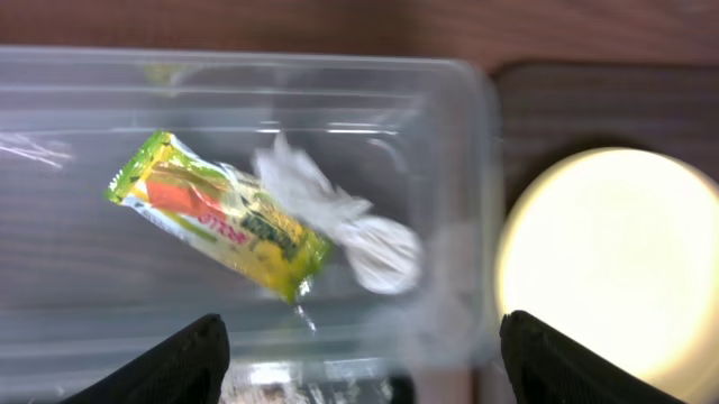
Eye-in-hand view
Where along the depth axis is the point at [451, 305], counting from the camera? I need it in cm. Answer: 25.9 centimetres
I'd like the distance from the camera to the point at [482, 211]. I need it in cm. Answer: 26.5 centimetres
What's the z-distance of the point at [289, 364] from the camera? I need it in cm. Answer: 24.5 centimetres
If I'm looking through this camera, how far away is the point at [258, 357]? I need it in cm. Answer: 24.2 centimetres
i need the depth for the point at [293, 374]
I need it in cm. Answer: 24.5 centimetres
